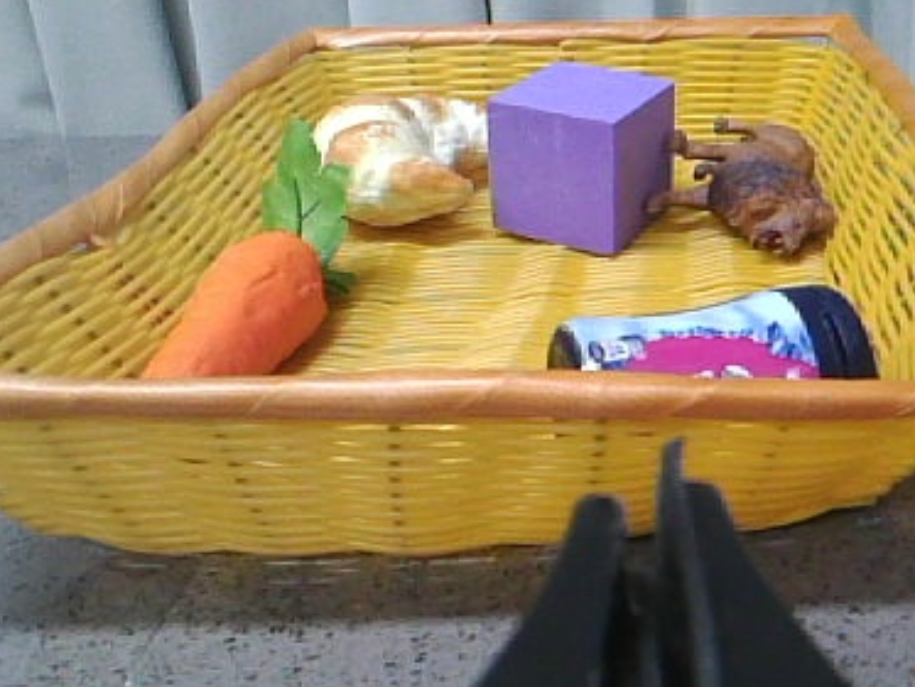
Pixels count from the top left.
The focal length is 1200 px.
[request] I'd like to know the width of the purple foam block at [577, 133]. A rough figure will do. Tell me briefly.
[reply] 0.08 m, roughly.
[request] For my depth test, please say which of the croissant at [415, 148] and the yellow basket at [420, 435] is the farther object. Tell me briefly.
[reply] The croissant, I'd say.
